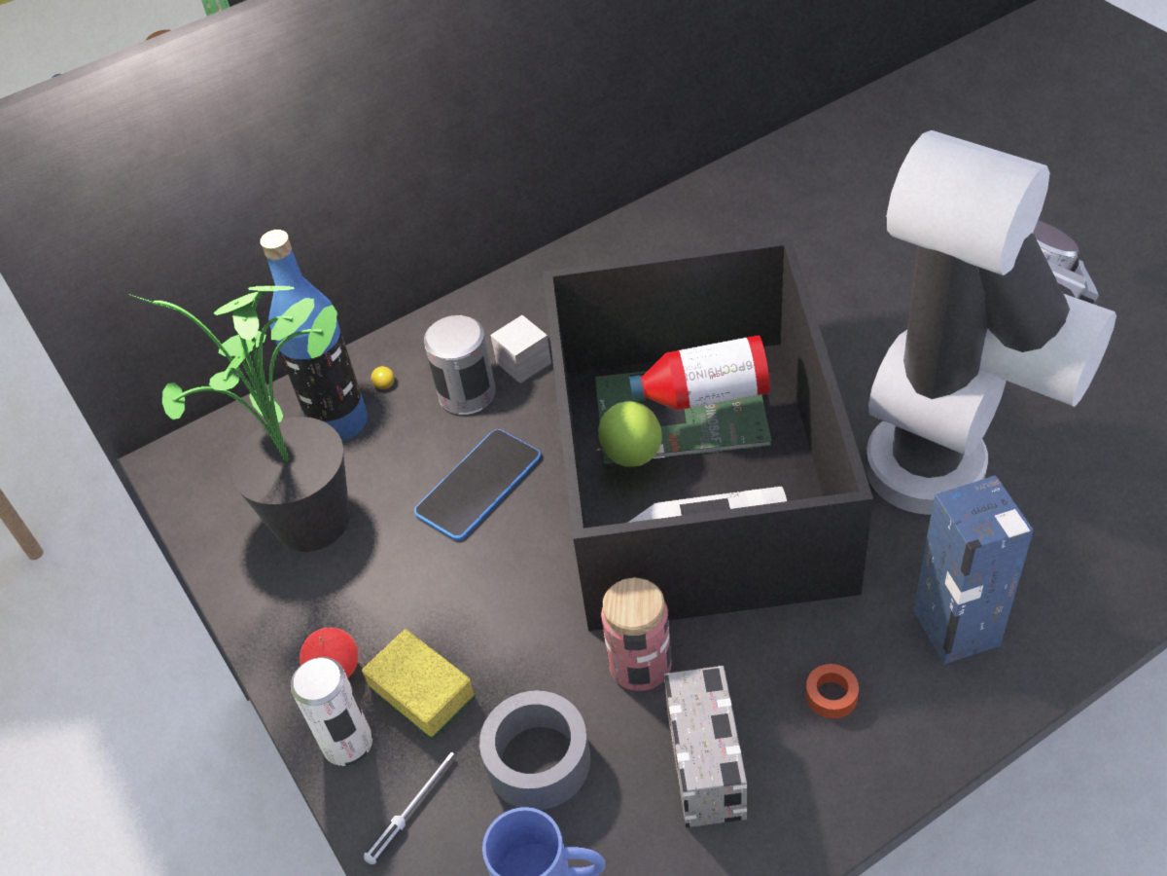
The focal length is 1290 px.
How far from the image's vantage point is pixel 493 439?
5.222 ft

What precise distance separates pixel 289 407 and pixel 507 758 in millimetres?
593

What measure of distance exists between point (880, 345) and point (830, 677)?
49.8cm

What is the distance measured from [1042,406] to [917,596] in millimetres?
348

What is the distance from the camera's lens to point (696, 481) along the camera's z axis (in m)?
1.526

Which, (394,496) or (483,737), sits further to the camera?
(394,496)

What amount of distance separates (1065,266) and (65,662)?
1.700 m

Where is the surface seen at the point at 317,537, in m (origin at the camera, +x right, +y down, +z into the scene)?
(-0.308, 0.115, 1.493)

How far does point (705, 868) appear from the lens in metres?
1.224

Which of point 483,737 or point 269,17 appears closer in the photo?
point 483,737

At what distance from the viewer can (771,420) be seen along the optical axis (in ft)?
5.173

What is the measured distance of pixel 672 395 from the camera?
148.1cm

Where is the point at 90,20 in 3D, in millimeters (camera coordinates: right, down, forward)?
(-1367, -1157, 3582)

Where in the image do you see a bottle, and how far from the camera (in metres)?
(705, 375), 1.473 metres

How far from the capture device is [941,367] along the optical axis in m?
1.322

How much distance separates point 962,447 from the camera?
4.489 ft

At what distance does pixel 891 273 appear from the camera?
5.682 ft
